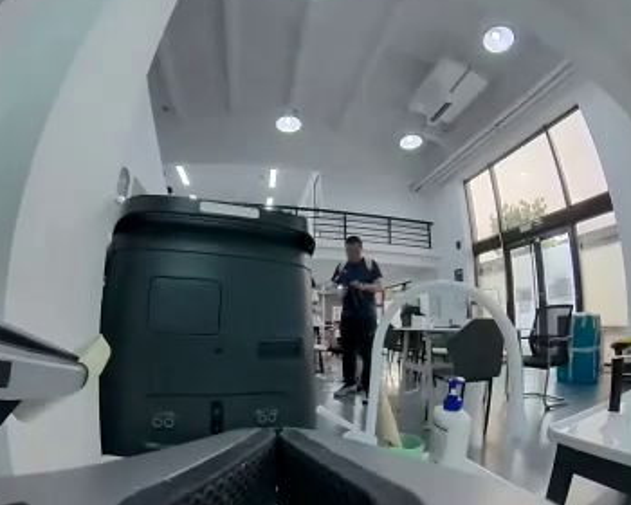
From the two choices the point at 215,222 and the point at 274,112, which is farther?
the point at 274,112

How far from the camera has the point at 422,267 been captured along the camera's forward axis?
664.8 cm

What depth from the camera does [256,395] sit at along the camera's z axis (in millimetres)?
547

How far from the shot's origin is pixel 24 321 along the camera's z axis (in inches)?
8.67

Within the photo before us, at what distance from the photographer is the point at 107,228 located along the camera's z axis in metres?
0.46

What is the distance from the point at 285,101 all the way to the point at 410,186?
370.1 cm

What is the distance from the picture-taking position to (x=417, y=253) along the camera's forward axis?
665.2 centimetres

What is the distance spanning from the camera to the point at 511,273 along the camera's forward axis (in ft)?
16.09

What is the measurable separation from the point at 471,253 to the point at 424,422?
15.893ft

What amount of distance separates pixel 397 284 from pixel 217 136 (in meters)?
5.65

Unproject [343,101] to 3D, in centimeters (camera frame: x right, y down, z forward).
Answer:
(63.0, -316.2, 553.8)

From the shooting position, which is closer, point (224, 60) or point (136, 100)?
point (136, 100)

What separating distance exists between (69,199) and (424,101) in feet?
20.53

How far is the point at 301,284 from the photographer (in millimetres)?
696

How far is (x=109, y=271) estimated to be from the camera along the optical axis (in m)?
0.52

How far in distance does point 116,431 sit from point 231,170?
667.8 centimetres

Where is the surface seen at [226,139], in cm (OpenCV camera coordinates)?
(-199.2, -266.3, 599.6)

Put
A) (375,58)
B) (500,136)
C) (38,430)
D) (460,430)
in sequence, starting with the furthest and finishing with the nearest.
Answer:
1. (500,136)
2. (375,58)
3. (460,430)
4. (38,430)

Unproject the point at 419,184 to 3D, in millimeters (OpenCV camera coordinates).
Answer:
(2641, -1750, 6896)

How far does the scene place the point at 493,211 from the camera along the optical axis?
216.00 inches

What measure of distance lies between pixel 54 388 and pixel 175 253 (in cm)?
46.1

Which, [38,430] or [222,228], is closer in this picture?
[38,430]

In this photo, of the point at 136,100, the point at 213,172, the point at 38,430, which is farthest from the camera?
the point at 213,172
